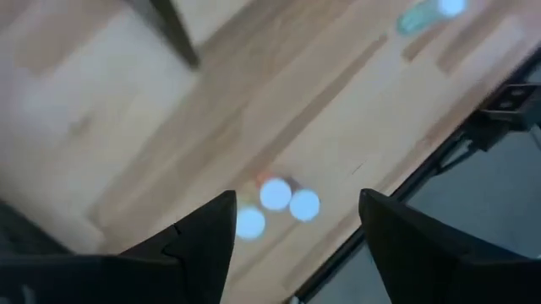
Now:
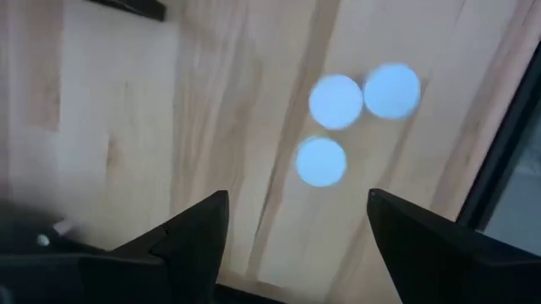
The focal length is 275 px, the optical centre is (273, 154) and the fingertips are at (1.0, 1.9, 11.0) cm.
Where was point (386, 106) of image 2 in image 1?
[298, 212]
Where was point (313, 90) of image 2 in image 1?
[267, 182]
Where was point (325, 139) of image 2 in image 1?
[260, 213]
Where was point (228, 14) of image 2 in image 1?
[237, 92]
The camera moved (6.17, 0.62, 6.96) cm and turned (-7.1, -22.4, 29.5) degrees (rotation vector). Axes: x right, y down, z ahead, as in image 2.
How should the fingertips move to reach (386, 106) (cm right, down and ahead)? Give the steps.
Match in image 1: (298, 212)
Lens distortion: small
Without the rotation = (298, 212) rotated by (7.1, 22.4, -29.5) degrees = (431, 132)
Parallax in x = 431 - 386 = 45 px
Pixels from centre = 431 - 273 = 158 px
Depth = (focal length · move right - pixels from centre · move ahead) / parallax = (275 · 6.17 - 158 · 6.96) / 45 = (1696.75 - 1099.68) / 45 = 597.07 / 45 = 13.3 cm
Right of the camera = (x - centre x) · depth / focal length = (386 - 273) · 13.3 / 275 = 5.5 cm
Down from the camera = (y - centre y) · depth / focal length = (106 - 154) · 13.3 / 275 = -2.3 cm
From the fingertips = (right, down, depth) - fingertips = (5.5, -2.3, 13.3) - (1.0, 1.9, 11.0) = (4.5, -4.2, 2.3) cm
Is that point where the fingertips would close? no
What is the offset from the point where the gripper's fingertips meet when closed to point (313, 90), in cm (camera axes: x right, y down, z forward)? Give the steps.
Match in image 1: (267, 182)
Lens distortion: small
Without the rotation = (267, 182) rotated by (7.1, 22.4, -29.5) degrees = (381, 120)
Parallax in x = 381 - 313 = 68 px
Pixels from centre = 381 - 273 = 108 px
Depth = (focal length · move right - pixels from centre · move ahead) / parallax = (275 · 6.17 - 108 · 6.96) / 68 = (1696.75 - 751.68) / 68 = 945.07 / 68 = 13.9 cm
Right of the camera = (x - centre x) · depth / focal length = (313 - 273) · 13.9 / 275 = 2.0 cm
Down from the camera = (y - centre y) · depth / focal length = (90 - 154) · 13.9 / 275 = -3.2 cm
From the fingertips = (right, down, depth) - fingertips = (2.0, -3.2, 13.9) - (1.0, 1.9, 11.0) = (1.0, -5.1, 2.9) cm
Is that point where the fingertips would close? no
